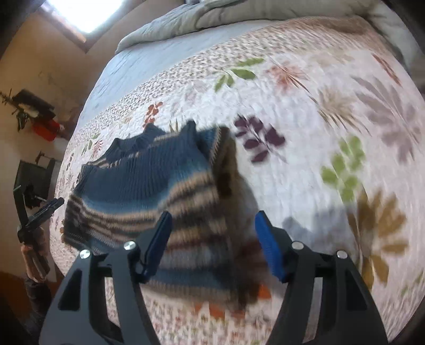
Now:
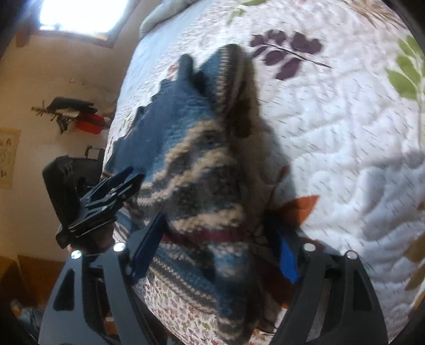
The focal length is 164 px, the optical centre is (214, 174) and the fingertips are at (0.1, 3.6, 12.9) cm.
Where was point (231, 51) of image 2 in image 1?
[224, 131]
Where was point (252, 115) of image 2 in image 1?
[231, 185]
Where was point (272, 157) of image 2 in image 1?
[244, 215]
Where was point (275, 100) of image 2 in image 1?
[247, 178]
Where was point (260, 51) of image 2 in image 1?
[242, 133]
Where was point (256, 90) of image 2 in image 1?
[236, 165]
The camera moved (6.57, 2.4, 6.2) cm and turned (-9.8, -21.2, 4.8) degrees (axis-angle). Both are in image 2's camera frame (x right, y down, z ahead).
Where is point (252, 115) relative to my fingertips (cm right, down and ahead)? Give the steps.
Match in image 1: (231, 185)
Lens distortion: small
Corrected for the turn = (231, 185) rotated by (9.8, 21.2, -4.8) degrees = (298, 152)
Disparity in x = 298 − 252 = 46 px
Pixels from centre = 298 − 214 = 84 px
Depth = (focal length × move right − pixels from centre × move ahead) / disparity = (164 × 6.57 − 84 × 6.2) / 46 = (1077.48 − 520.8) / 46 = 556.68 / 46 = 12.1 cm
Right of the camera ≈ 3.0 cm
Down from the camera ≈ -4.7 cm
Offset = (right, down, depth) − fingertips = (3.0, -4.7, 12.1) − (0.1, 3.6, 12.9) = (2.9, -8.3, -0.8) cm
Between the fingers? no
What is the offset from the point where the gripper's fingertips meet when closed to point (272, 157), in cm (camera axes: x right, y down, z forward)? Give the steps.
Match in image 1: (244, 215)
Lens distortion: small
Corrected for the turn = (244, 215) rotated by (9.8, 21.2, -4.8) degrees = (316, 184)
Disparity in x = 316 − 272 = 44 px
Pixels from centre = 316 − 214 = 102 px
Depth = (focal length × move right − pixels from centre × move ahead) / disparity = (164 × 6.57 − 102 × 6.2) / 44 = (1077.48 − 632.4) / 44 = 445.08 / 44 = 10.1 cm
Right of the camera ≈ 3.9 cm
Down from the camera ≈ -1.1 cm
Offset = (right, down, depth) − fingertips = (3.9, -1.1, 10.1) − (0.1, 3.6, 12.9) = (3.8, -4.7, -2.8) cm
Between the fingers? no
